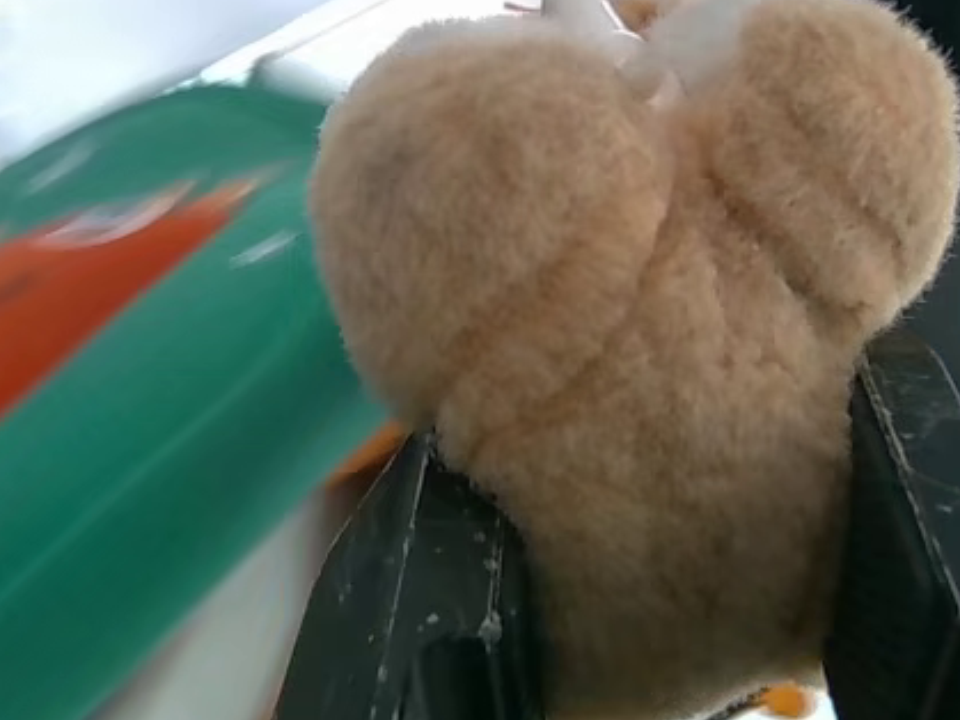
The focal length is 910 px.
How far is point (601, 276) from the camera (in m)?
0.068
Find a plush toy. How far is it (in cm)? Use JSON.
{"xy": [635, 356], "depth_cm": 6.8}
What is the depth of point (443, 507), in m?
0.065
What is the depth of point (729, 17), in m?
0.082
